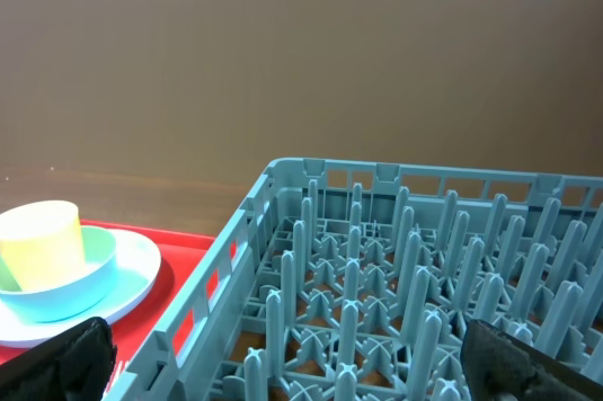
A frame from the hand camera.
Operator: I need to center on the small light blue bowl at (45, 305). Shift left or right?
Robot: Left.
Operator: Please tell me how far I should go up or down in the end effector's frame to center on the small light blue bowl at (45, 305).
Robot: 14.5cm down.
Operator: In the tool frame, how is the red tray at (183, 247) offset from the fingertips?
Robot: 13.5cm left / 17.7cm down / 33.0cm forward.
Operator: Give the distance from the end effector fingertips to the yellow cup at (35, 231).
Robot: 32.4cm.
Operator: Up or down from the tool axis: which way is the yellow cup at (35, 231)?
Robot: Down.
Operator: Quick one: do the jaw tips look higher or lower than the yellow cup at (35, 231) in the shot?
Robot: Lower.
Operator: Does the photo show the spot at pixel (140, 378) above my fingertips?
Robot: No.
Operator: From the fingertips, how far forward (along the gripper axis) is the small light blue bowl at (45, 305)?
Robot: 17.8cm.
